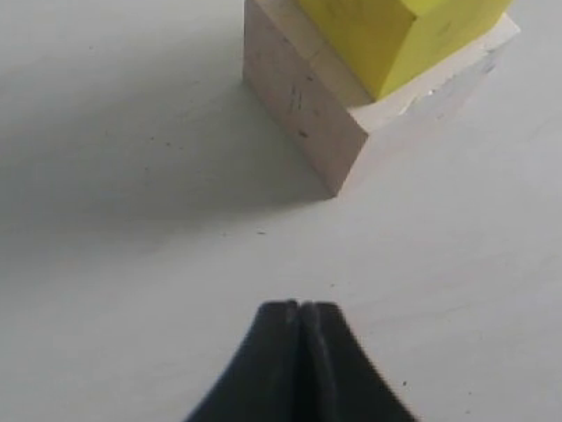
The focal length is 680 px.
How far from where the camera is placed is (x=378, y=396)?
87 millimetres

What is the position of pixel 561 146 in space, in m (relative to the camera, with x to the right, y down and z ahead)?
(0.141, -0.032, 0.343)

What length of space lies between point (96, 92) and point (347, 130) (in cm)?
13.7

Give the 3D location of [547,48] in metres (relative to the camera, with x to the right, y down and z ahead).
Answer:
(0.142, -0.087, 0.359)

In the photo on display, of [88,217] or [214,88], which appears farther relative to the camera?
[214,88]

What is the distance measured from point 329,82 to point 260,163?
8.2 centimetres

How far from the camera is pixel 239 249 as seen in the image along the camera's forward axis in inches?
12.43

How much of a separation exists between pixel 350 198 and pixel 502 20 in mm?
107

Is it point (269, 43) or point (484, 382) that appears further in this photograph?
point (484, 382)

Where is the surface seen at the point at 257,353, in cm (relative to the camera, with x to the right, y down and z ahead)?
(-0.3, 2.0, 9.7)

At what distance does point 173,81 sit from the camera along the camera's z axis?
13.30 inches

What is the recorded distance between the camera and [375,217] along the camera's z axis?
0.33 metres

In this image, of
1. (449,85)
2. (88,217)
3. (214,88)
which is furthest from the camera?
(214,88)

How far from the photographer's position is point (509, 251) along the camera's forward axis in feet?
1.07

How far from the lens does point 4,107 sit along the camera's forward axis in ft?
1.07

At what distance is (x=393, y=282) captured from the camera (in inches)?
12.47

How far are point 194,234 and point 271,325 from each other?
0.701ft

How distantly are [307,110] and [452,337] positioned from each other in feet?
0.40

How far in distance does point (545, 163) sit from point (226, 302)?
17.2 centimetres

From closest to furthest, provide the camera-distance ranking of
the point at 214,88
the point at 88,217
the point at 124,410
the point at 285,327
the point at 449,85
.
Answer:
the point at 285,327 → the point at 449,85 → the point at 124,410 → the point at 88,217 → the point at 214,88

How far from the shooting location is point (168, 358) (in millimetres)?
300

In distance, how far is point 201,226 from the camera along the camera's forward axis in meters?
0.32
